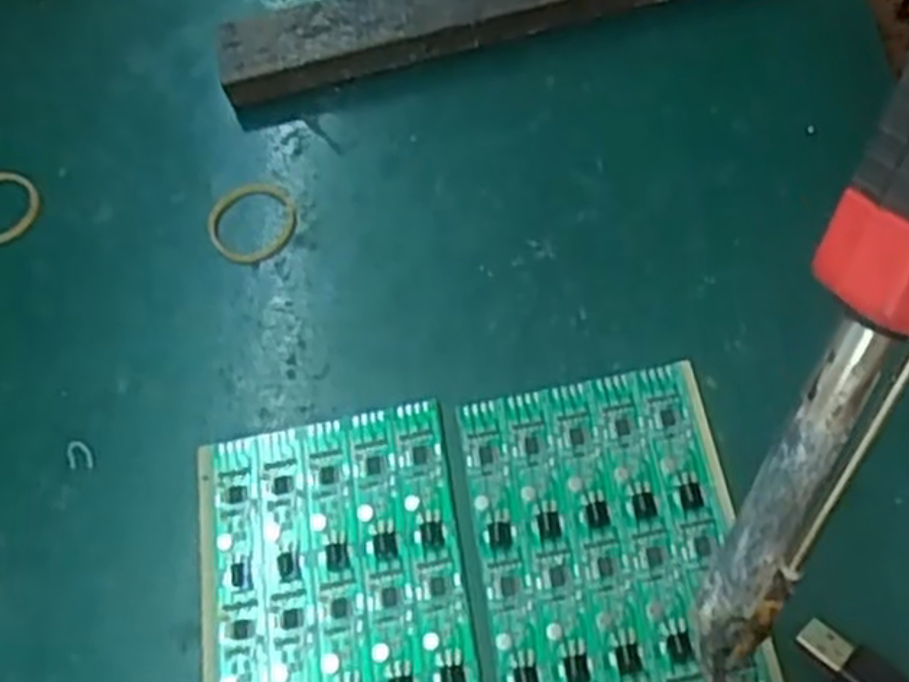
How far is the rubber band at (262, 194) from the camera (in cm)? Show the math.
Edges: (207, 224), (297, 224)
Actual size ≈ 3.1 cm
Apparent size = 297 - 207 = 90 px
Focal length ≈ 1010 px
Depth = focal length × actual size / apparent size = 1010 × 3.1 / 90 = 34.8 cm
